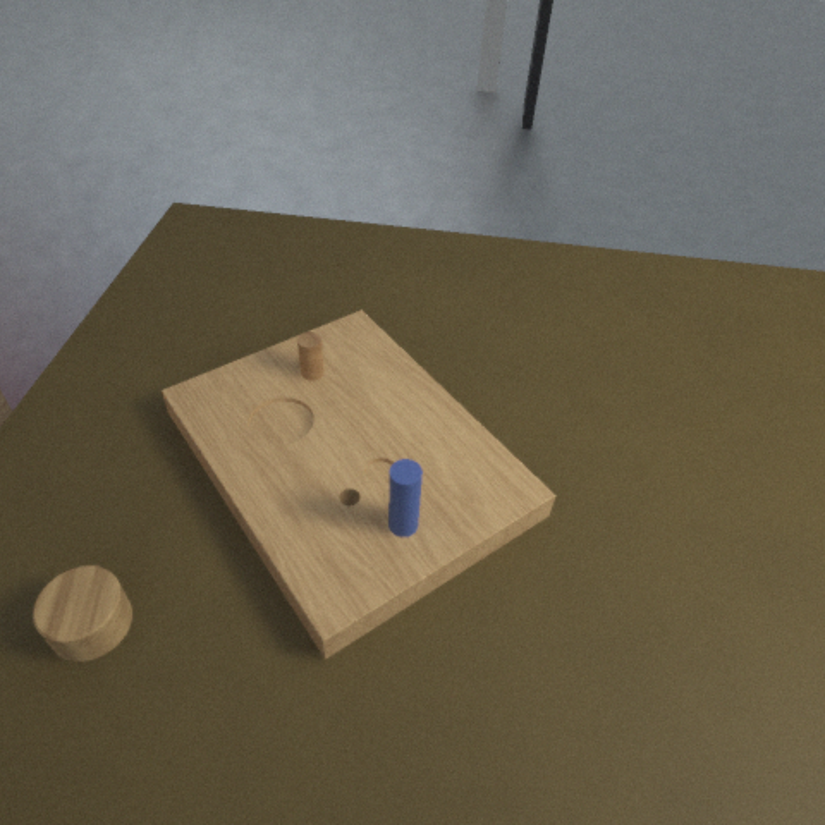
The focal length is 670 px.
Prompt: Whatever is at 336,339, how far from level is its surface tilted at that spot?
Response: About 0 degrees

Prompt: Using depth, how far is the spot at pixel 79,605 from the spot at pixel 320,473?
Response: About 5.1 in

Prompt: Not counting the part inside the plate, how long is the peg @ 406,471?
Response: About 1.7 in

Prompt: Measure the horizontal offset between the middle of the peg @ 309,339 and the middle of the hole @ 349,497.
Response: About 3.9 in

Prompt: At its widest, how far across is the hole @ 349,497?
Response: About 0.4 in

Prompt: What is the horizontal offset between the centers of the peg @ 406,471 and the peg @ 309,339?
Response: About 4.9 in

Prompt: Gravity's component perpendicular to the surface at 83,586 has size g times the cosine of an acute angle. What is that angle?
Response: About 0 degrees

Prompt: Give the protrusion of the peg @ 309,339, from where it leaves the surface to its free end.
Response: About 1.1 in

